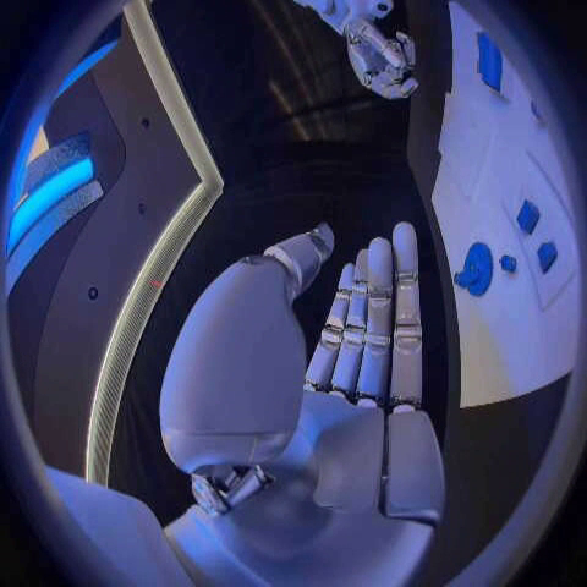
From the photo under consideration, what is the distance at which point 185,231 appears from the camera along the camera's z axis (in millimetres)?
1128

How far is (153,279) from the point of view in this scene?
36.55 inches

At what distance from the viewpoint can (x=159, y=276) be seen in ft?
3.16

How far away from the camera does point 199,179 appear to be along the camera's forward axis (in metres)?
1.22

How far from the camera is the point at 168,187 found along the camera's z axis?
1.00 meters

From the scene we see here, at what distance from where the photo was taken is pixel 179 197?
1087mm

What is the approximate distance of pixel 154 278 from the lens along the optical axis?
93.7cm

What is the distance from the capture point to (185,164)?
1095mm

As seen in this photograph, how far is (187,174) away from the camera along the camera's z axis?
3.694 ft
